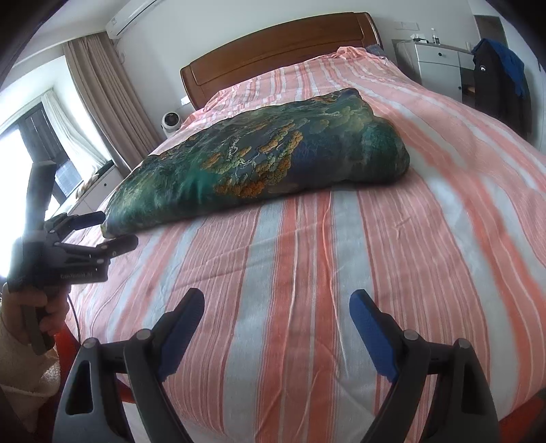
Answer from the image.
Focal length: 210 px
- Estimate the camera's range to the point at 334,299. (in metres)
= 0.130
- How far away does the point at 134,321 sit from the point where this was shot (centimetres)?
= 17.5
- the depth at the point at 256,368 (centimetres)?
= 11.4
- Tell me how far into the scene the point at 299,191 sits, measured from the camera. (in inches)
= 8.9
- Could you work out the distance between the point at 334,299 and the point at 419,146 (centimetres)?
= 23.9
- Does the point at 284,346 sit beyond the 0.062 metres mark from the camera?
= yes
